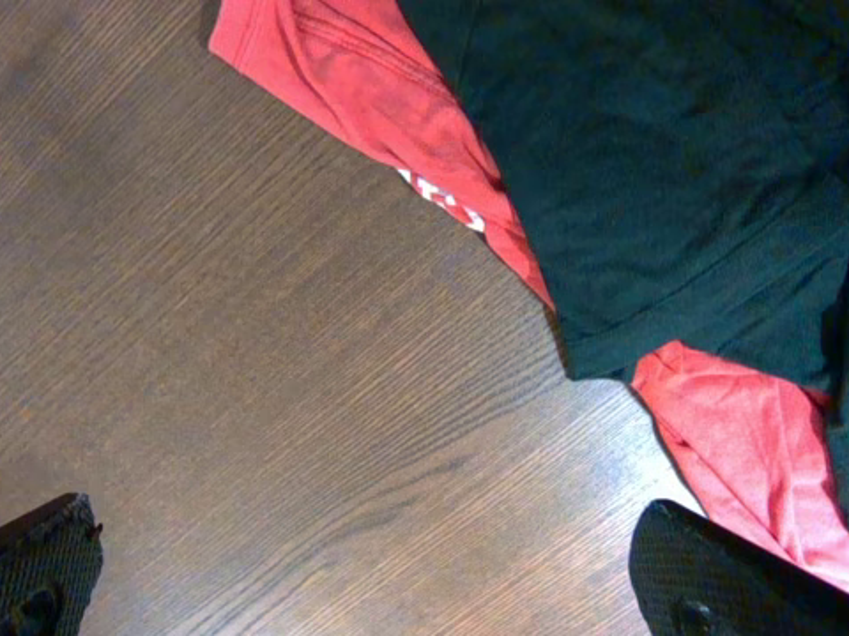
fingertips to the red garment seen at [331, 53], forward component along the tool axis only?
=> 0.243 meters.
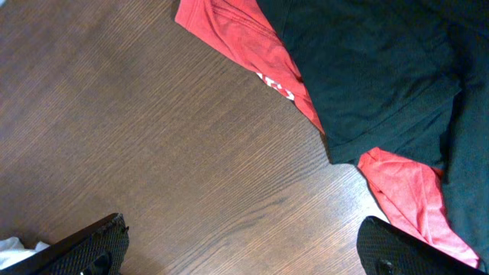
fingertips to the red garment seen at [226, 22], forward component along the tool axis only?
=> 0.243 meters.
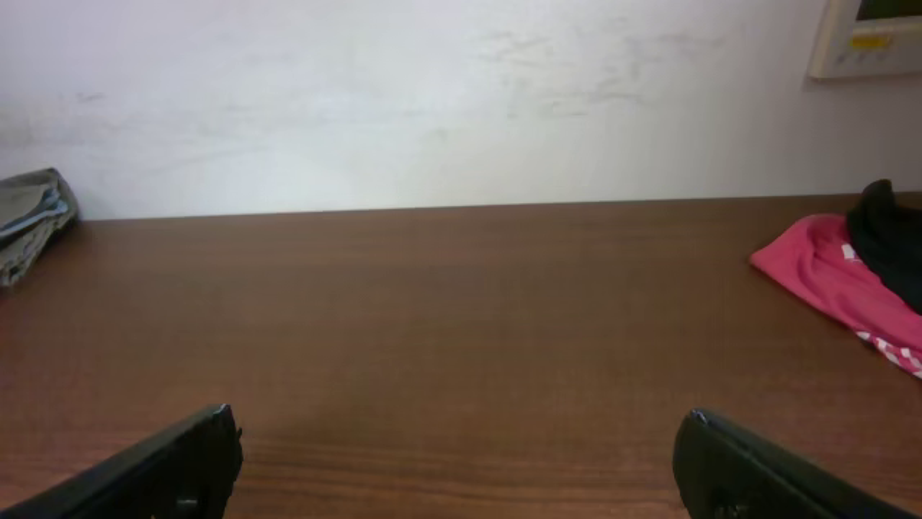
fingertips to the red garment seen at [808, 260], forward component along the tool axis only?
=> 0.307 meters.
